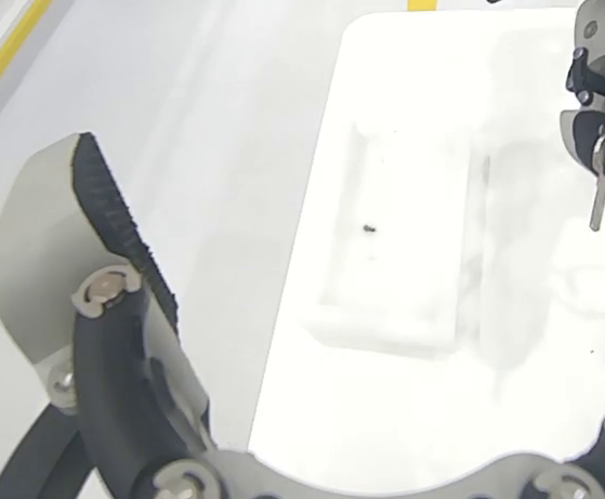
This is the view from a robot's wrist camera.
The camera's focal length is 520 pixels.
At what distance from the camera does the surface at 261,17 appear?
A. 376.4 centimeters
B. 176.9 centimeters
B. 176.9 centimeters
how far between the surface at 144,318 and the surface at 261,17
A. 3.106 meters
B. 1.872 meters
B. 1.872 meters
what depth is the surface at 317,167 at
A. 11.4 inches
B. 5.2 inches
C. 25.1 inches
C. 25.1 inches
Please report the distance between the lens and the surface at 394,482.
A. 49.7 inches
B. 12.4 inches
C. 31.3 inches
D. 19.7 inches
D. 19.7 inches
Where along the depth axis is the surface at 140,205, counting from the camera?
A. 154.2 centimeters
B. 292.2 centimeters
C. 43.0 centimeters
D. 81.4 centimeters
A. 154.2 centimeters
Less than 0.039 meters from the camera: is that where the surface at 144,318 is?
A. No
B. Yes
A. No
